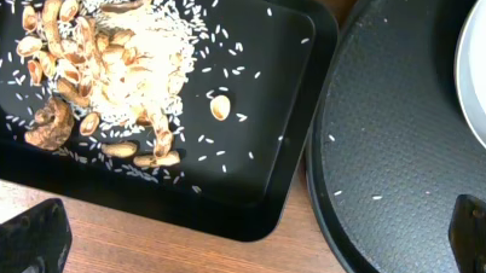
[request] lateral delta fingertips to the shallow black tray at (220, 201)
Report lengths in m.
[reply] left by 0.036 m
[request] How far away does the shallow black tray at (220, 201) sit from the point where this was shot? Report lengths in m.
[reply] 0.331 m
